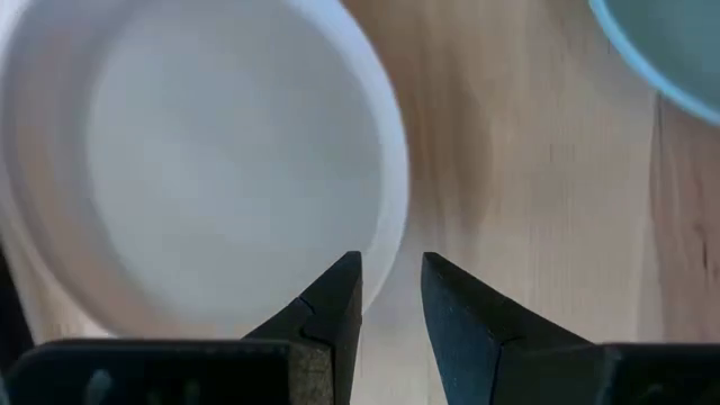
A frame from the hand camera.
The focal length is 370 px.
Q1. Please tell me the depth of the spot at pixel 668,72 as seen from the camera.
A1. 11.7 centimetres.

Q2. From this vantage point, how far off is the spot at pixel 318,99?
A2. 15.3 centimetres.

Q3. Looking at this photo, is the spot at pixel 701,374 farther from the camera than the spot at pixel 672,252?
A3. Nope.

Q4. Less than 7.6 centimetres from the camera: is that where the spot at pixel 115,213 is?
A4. Nope.

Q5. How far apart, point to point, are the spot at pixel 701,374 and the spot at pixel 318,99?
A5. 14.2 centimetres.

